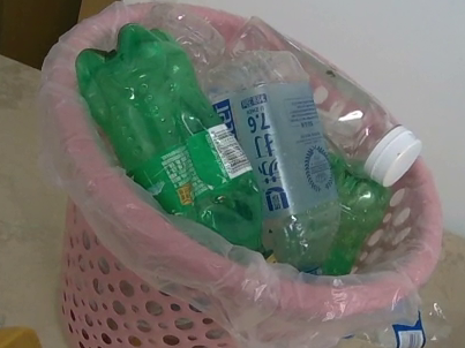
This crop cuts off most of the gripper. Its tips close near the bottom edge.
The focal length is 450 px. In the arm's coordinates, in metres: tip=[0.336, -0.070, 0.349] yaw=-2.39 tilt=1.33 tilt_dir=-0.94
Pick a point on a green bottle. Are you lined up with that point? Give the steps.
Green bottle: pixel (174, 146)
Where the gripper would land, going straight down: below the picture
Gap right in the picture: about -0.017 m
Gap up in the picture: about 0.135 m
Picture right, in the arm's axes = (cos(yaw), sin(yaw)) = (cos(-2.39), sin(-2.39)) = (-0.731, -0.683)
Picture up, in the arm's axes = (-sin(yaw), cos(yaw)) = (0.683, -0.731)
Move = gap right * picture right + gap up * picture up = -0.017 * (-0.731, -0.683) + 0.135 * (0.683, -0.731) = (0.105, -0.087) m
Goal = tip + move = (0.336, -0.070) + (0.105, -0.087) = (0.441, -0.157) m
Length of the move = sqrt(0.105^2 + (-0.087)^2) = 0.136 m
Lined up (within 0.02 m)? 0.136 >= 0.02, so no
